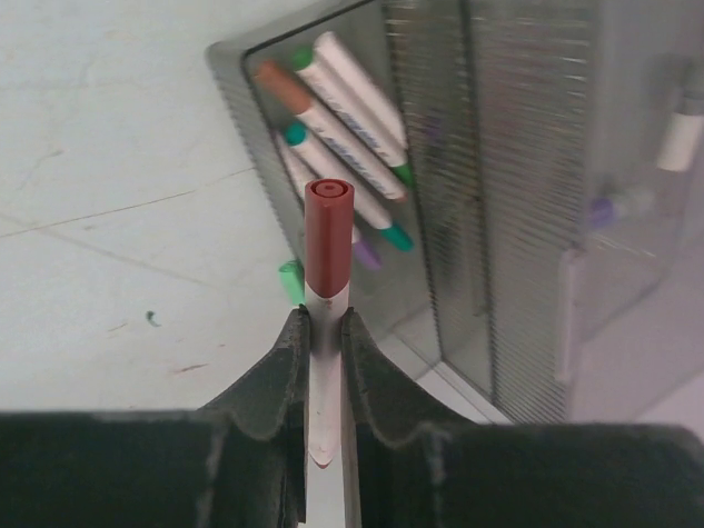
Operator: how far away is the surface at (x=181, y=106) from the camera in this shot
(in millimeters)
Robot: 231 millimeters.
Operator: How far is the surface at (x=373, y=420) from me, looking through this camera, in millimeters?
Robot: 69 millimeters.
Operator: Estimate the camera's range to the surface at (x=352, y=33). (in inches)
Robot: 9.5 inches.
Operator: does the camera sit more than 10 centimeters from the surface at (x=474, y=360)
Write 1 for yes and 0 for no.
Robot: 1
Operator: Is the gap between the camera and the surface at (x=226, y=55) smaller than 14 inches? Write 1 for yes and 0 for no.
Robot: 1
